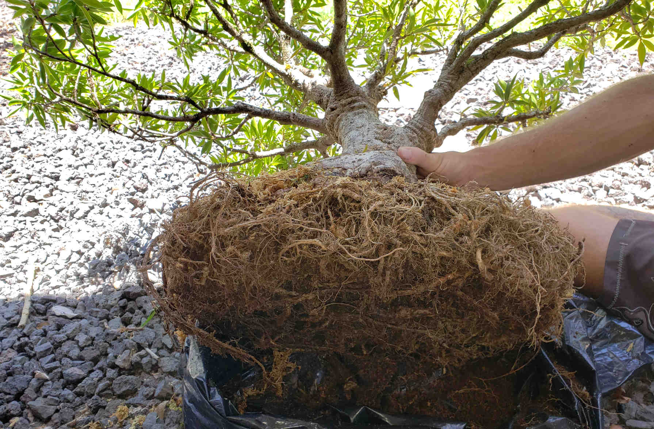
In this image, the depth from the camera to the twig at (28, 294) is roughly 85.5 cm.
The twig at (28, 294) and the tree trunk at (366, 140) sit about 62.9 cm from each other.
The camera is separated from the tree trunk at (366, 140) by 64.1 cm.
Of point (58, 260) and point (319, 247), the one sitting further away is point (58, 260).
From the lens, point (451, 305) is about 49.3 cm away.
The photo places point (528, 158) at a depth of 60.5 cm.
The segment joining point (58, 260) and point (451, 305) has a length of 77.5 cm.
